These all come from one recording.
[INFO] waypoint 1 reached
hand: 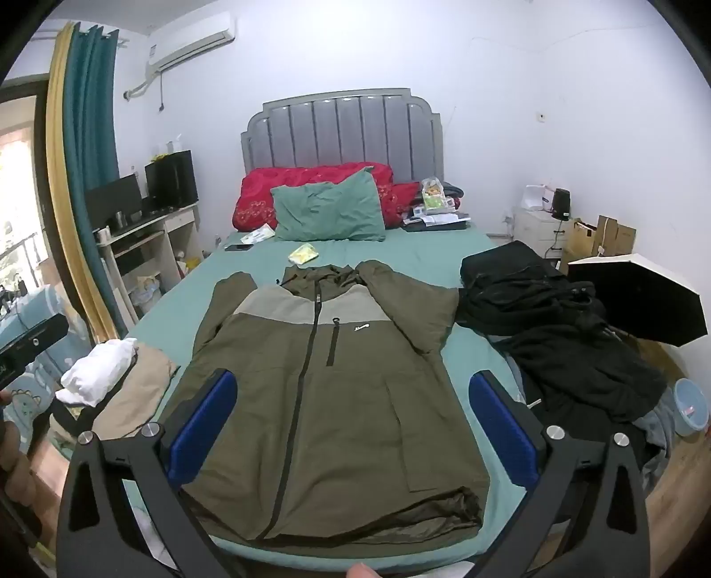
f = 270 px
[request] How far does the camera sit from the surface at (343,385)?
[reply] I'd say 49.7 cm.
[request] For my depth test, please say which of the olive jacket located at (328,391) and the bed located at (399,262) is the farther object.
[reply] The bed is farther.
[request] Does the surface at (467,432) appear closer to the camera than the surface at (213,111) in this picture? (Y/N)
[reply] Y
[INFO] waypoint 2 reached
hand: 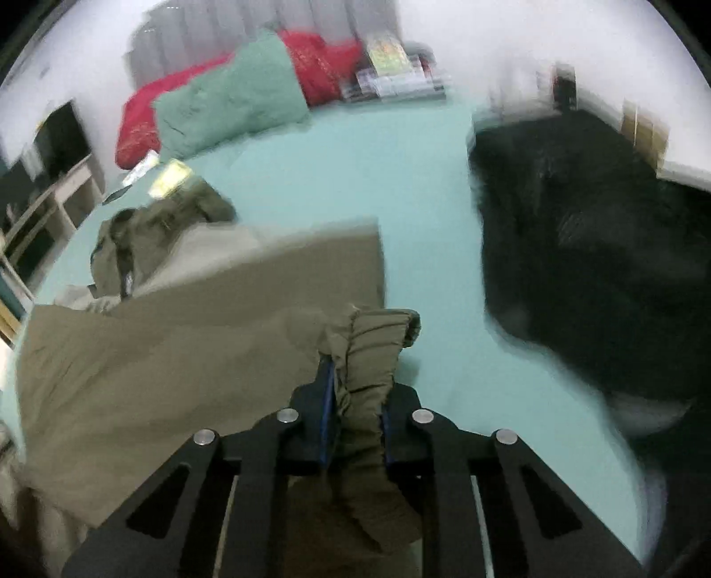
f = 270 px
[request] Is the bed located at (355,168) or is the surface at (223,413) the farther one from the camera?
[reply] The bed located at (355,168) is further away.
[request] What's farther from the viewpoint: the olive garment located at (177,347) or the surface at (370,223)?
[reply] The surface at (370,223) sits farther back.
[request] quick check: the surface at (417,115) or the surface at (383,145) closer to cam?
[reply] The surface at (383,145) sits closer.
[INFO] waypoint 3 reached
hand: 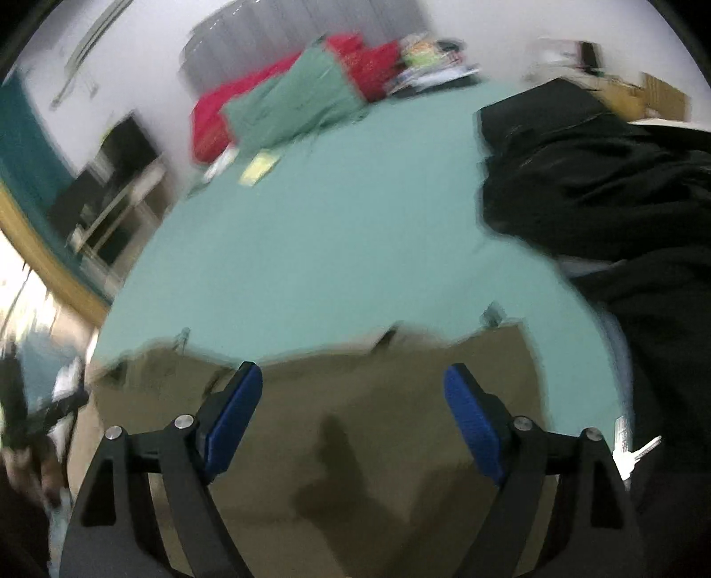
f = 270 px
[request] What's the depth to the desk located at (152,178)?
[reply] Approximately 130.8 cm.
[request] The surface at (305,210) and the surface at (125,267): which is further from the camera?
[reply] The surface at (125,267) is deeper.
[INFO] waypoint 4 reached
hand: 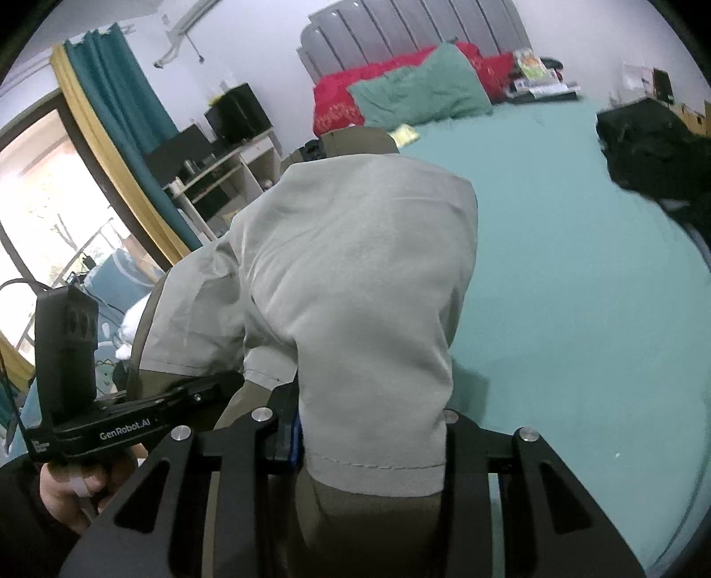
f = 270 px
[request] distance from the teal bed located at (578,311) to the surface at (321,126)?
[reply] Just about 146.4 cm.
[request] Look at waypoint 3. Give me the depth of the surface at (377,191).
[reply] I'd estimate 44.5 cm.
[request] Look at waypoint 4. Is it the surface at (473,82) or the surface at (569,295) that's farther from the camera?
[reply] The surface at (473,82) is farther.
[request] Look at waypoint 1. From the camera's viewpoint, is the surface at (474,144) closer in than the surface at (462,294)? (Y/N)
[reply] N
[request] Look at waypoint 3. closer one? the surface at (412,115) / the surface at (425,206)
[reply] The surface at (425,206), it seems.
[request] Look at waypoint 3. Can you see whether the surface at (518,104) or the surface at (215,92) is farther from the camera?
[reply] It would be the surface at (215,92).
